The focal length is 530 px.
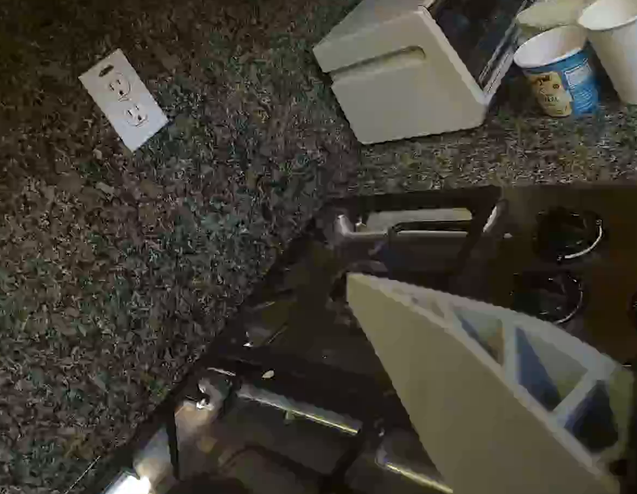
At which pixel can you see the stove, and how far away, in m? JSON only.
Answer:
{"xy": [231, 471], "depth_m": 0.484}

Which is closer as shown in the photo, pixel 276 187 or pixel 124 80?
pixel 124 80

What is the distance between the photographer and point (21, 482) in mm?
525

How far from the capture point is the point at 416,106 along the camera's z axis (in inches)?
30.57

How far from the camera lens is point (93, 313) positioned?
577 millimetres

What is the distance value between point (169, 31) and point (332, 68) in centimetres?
27.2

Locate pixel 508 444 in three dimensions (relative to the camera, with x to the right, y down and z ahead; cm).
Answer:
(2.8, 2.9, 8.5)

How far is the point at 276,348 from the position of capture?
57.4cm

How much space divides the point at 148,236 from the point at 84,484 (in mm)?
282

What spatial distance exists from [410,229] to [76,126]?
1.305 ft

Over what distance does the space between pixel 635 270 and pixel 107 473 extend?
19.95 inches

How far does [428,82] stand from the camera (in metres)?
0.737

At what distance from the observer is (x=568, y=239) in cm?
50.0

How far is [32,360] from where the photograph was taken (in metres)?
0.528

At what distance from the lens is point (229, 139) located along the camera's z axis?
0.708m

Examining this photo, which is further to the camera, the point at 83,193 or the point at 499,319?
the point at 83,193

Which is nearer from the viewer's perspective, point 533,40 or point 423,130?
point 533,40

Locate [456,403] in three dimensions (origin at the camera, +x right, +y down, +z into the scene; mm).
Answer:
(23, 26, 96)
